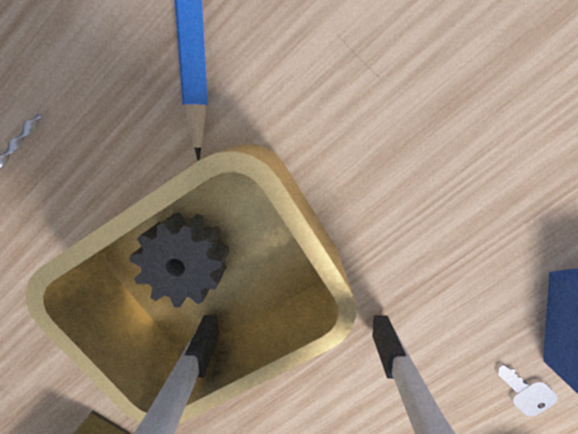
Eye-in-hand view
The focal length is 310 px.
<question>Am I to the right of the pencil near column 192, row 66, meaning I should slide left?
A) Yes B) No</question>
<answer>A</answer>
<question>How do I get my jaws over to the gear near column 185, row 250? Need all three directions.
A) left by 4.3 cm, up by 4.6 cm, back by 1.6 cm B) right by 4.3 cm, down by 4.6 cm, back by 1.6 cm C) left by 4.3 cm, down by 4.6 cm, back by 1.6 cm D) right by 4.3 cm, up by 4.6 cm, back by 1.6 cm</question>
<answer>A</answer>
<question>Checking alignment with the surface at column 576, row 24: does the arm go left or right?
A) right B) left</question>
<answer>A</answer>
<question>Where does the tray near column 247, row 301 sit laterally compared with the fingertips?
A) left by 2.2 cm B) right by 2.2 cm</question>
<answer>A</answer>
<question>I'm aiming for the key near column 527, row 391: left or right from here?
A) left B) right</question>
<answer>B</answer>
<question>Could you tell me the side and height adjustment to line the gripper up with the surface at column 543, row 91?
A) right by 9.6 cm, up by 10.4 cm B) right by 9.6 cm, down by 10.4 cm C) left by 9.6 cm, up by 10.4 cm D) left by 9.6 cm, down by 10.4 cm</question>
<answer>A</answer>
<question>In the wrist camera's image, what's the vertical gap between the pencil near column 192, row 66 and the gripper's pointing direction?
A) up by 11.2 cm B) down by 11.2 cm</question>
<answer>A</answer>
